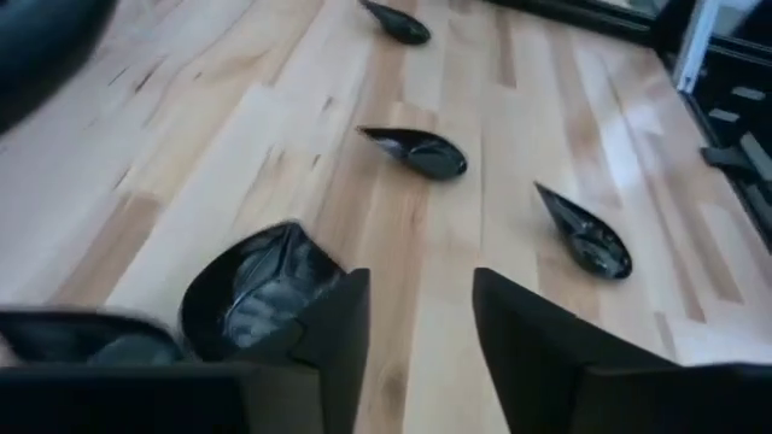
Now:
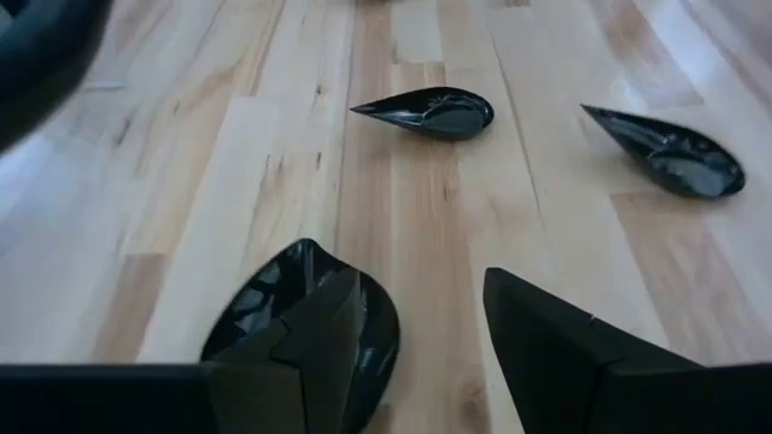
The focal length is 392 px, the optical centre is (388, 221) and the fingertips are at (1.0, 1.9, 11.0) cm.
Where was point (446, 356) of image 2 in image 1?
[385, 339]
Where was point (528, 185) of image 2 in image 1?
[478, 230]
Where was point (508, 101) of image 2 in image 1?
[480, 161]
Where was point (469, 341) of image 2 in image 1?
[405, 330]
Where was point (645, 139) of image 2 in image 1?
[573, 221]
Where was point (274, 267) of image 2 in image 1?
[261, 238]
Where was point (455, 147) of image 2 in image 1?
[429, 184]
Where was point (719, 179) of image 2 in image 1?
[615, 265]
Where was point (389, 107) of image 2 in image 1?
[384, 135]
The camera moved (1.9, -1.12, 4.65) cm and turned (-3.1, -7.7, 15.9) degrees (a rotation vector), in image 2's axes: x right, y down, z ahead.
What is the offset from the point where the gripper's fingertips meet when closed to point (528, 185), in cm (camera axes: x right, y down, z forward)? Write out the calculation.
Match in image 1: (478, 230)
Lens distortion: small, but there's too little parallax to triangulate reliably
Depth ≈ 24.8 cm
Right of the camera = (x − centre x) × depth / focal length = (528 − 388) × 24.8 / 392 = 8.9 cm
Down from the camera = (y − centre y) × depth / focal length = (185 − 221) × 24.8 / 392 = -2.3 cm
From the fingertips = (right, down, depth) − fingertips = (8.9, -2.3, 24.8) − (1.0, 1.9, 11.0) = (7.9, -4.2, 13.8) cm
Between the fingers? no
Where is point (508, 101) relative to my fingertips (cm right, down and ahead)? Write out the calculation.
Match in image 1: (480, 161)
Lens distortion: small
Without the rotation = (480, 161) rotated by (3.1, 7.7, -15.9) degrees = (514, 105)
Shift in x = 514 − 508 = 6 px, too small to triangulate
Depth ≈ 29.5 cm
Right of the camera = (x − centre x) × depth / focal length = (508 − 388) × 29.5 / 392 = 9.0 cm
Down from the camera = (y − centre y) × depth / focal length = (101 − 221) × 29.5 / 392 = -9.0 cm
From the fingertips = (right, down, depth) − fingertips = (9.0, -9.0, 29.5) − (1.0, 1.9, 11.0) = (8.0, -10.9, 18.5) cm
Between the fingers? no
